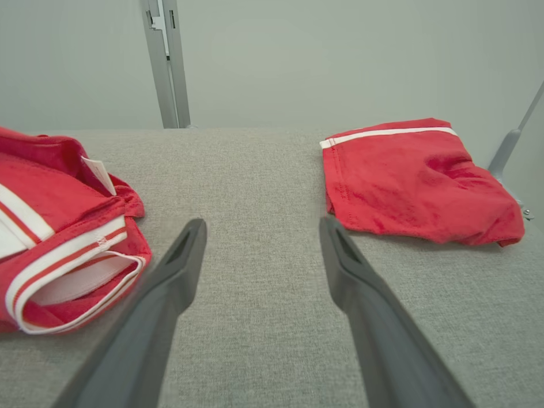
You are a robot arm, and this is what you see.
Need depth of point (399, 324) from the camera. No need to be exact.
Around 7 centimeters.
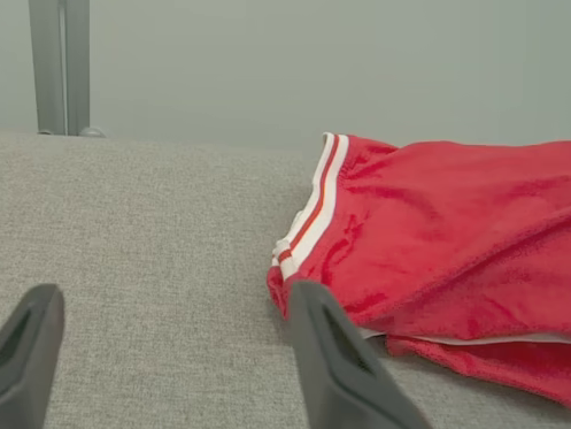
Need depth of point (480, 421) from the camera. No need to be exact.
Around 26 centimeters.
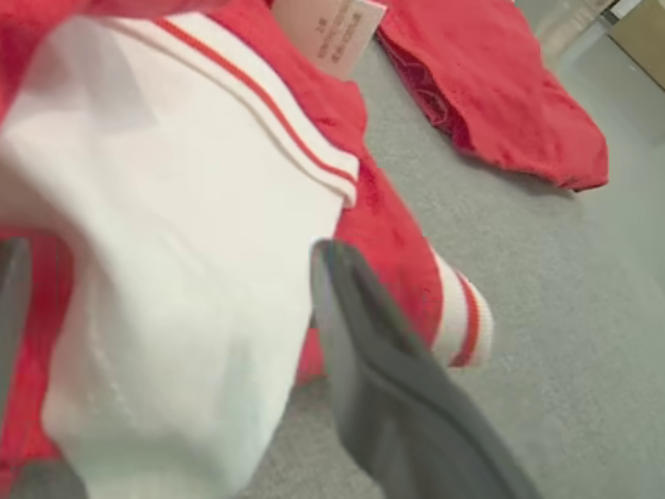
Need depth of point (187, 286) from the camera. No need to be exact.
Around 11 centimeters.
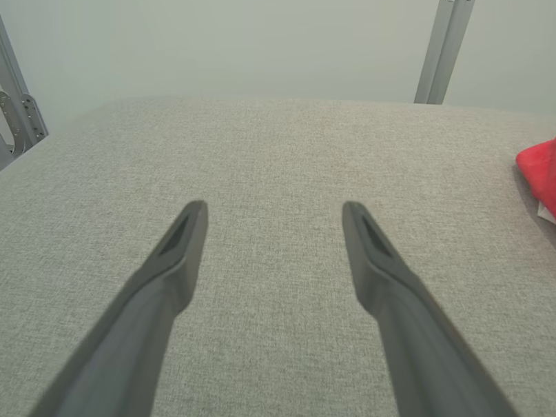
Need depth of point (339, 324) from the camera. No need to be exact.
Around 20 centimeters.
